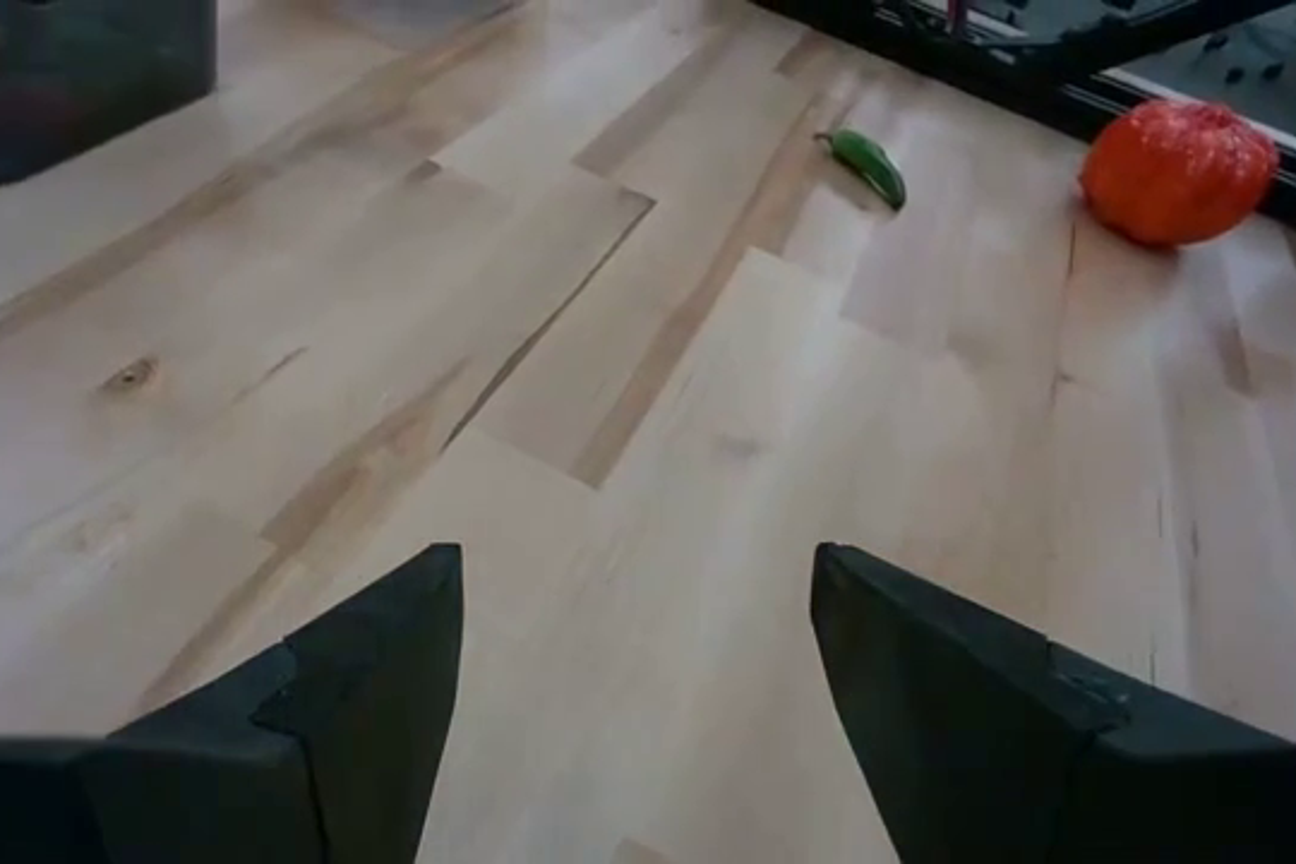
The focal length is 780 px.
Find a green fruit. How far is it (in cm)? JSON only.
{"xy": [860, 154], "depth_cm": 38.3}
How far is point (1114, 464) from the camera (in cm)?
28.1
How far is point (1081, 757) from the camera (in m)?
0.06
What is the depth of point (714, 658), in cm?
19.7
